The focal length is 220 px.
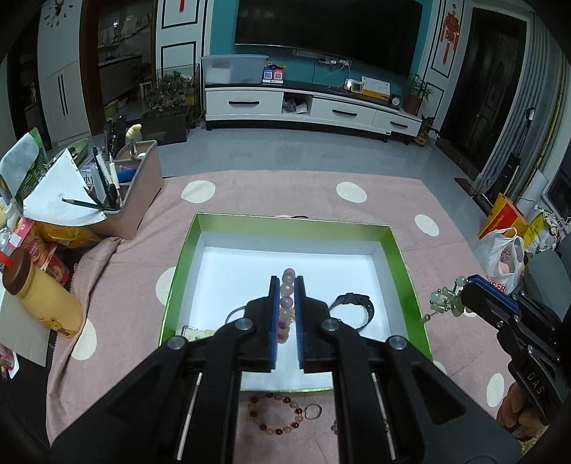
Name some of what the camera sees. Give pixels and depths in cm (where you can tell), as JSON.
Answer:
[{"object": "black watch", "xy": [357, 307], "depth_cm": 28.1}, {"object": "red bead bracelet", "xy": [275, 414]}, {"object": "pale pink bead bracelet", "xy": [287, 303]}, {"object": "pink dotted cloth", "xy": [143, 250], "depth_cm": 30.0}, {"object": "green-rimmed box", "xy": [400, 257], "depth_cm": 26.2}]

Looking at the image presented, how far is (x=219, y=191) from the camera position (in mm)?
415

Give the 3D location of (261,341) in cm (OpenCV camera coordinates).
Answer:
(-0.9, 4.3, 7.4)

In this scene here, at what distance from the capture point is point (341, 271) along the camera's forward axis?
12.61 inches

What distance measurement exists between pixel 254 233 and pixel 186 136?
1.499 meters

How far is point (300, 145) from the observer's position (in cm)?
158.1

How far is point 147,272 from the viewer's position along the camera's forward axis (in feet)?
0.906

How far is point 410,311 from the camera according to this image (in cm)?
22.2

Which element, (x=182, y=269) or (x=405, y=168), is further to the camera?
(x=405, y=168)

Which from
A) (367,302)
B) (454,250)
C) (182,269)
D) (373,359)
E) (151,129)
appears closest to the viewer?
(373,359)

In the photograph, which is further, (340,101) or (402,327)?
(340,101)

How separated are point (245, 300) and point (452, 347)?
337 mm

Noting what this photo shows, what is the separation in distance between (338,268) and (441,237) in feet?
0.942

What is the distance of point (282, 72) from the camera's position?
4.687 ft

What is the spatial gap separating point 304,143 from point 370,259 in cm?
145.5

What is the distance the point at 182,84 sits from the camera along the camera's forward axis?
4.413 feet

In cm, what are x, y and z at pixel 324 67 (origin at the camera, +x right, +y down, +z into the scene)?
(35.1, -143.0, 158.0)

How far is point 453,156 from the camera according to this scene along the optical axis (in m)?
2.014
